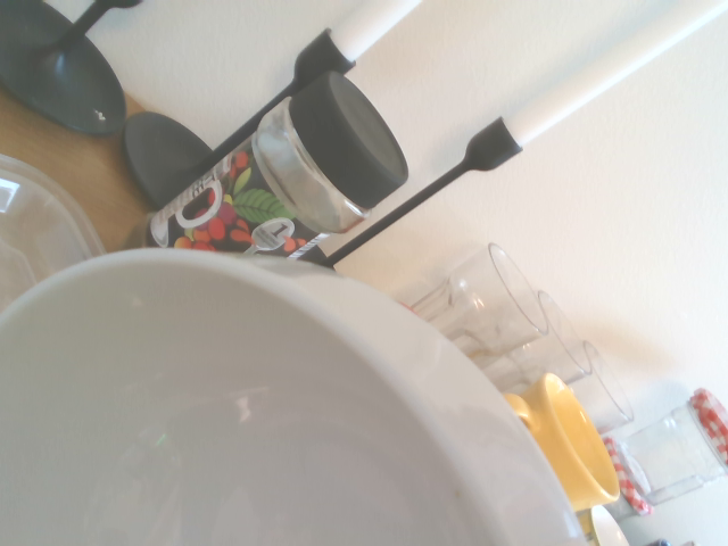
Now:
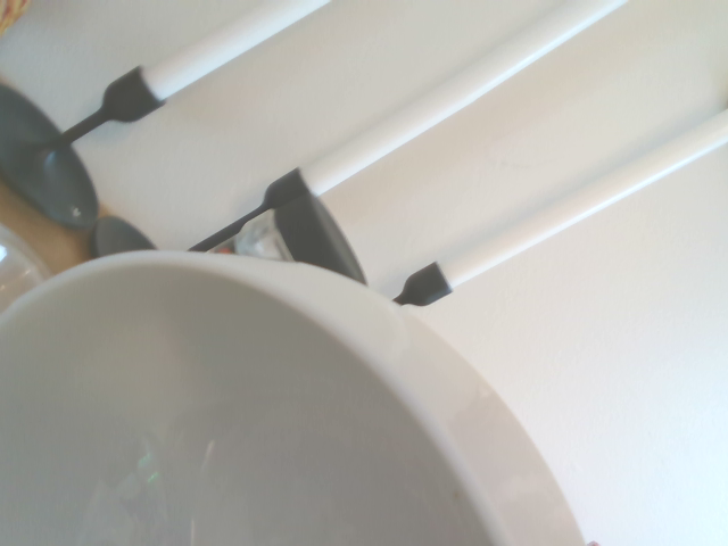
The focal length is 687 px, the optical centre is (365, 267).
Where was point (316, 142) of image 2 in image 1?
out of view
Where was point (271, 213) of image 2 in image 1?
[286, 105]
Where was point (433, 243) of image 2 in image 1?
[500, 92]
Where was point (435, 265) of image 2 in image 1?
[500, 122]
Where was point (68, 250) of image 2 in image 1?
[98, 162]
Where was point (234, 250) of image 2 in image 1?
[252, 155]
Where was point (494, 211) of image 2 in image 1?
[568, 42]
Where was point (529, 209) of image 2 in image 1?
[612, 34]
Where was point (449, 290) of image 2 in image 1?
[519, 149]
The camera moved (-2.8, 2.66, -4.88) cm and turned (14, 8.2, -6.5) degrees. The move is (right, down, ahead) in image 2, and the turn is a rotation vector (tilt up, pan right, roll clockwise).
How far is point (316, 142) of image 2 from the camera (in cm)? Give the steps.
Same point in image 1: out of view, so can't triangulate
Estimated depth ≈ 55.5 cm
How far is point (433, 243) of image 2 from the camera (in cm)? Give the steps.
Same point in image 1: (500, 92)
Lens distortion: small
With the camera's turn undone = (500, 92) rotated by (-14, -8.2, 6.5) degrees = (406, 275)
Disparity in y = 275 - 243 = 32 px
Pixels from centre = 275 - 267 = 8 px
Depth = (focal length × move down - pixels from centre × move ahead) / disparity = (687 × 2.66 - 8 × (-4.88)) / 32 = (1827.42 - (-39.04)) / 32 = 1866.46 / 32 = 58.3 cm
